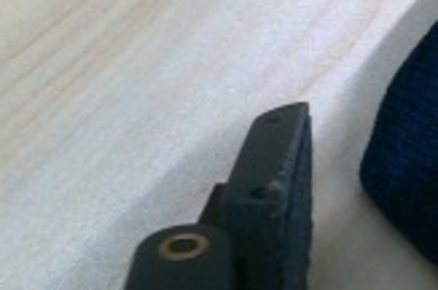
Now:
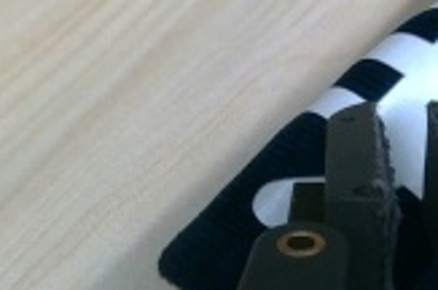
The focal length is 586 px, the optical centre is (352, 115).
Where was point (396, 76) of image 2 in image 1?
moved
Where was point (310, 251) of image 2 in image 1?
on the gripper
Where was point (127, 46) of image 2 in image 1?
out of view
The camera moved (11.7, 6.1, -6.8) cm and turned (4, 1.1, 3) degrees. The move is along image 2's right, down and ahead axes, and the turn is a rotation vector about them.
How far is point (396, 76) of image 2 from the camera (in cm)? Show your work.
Same point in image 1: it moved, so can't triangulate
Estimated depth ≈ 13.0 cm
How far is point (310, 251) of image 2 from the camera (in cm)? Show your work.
Same point in image 1: it moves with the camera, so can't triangulate
Estimated depth ≈ 7.0 cm
